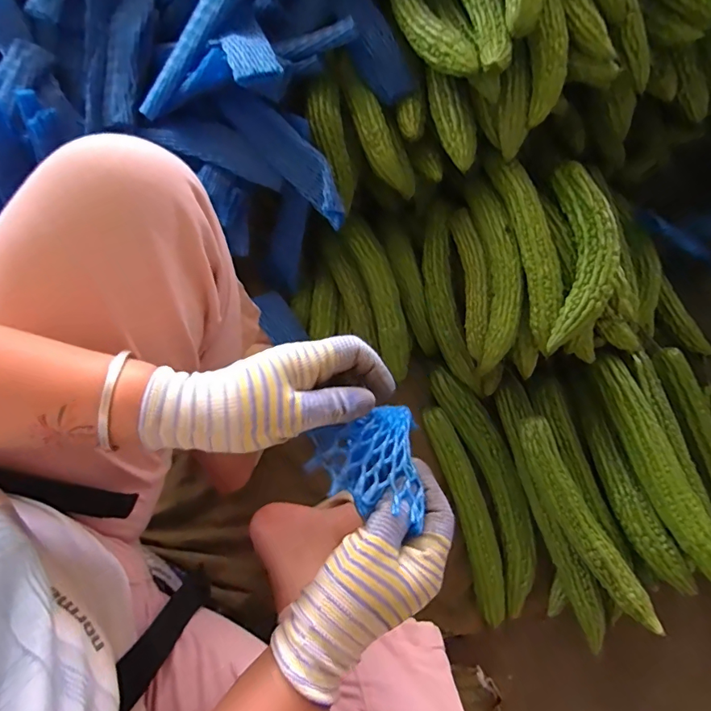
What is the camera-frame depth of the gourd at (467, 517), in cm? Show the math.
Edges: (437, 407), (502, 621)
Actual size across the view ≈ 31.7 cm
Apparent size = √((502 - 437)² + (621 - 407)²) = 224 px
Focal length ≈ 460 px
Distance from the camera = focal length × actual size / apparent size = 460 × 31.7 / 224 = 65.1 cm
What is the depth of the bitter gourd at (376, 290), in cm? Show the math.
Edges: (354, 216), (406, 375)
Actual size across the view ≈ 24.2 cm
Apparent size = √((406 - 354)² + (375 - 216)²) = 167 px
Distance from the camera = focal length × actual size / apparent size = 460 × 24.2 / 167 = 66.7 cm
